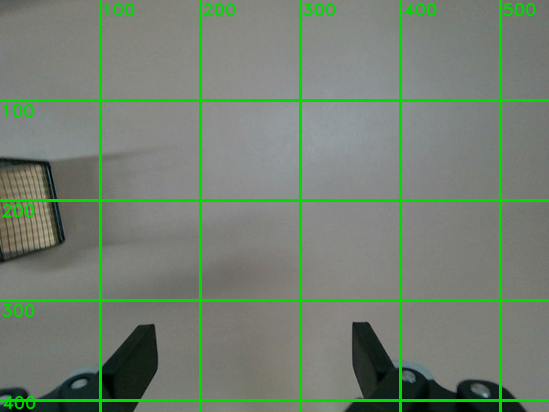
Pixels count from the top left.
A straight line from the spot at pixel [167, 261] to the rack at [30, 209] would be 26.4 centimetres long.
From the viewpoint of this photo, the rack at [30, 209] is 60.3 centimetres away.
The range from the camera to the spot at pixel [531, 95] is 60.4 centimetres.
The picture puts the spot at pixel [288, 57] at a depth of 59.8 centimetres.
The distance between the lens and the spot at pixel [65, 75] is 60.3 centimetres.
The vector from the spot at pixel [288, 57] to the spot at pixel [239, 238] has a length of 34.4 centimetres.
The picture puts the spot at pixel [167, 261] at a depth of 64.2 centimetres.
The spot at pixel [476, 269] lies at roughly 64.2 centimetres from the camera.
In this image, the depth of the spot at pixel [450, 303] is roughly 65.0 centimetres.
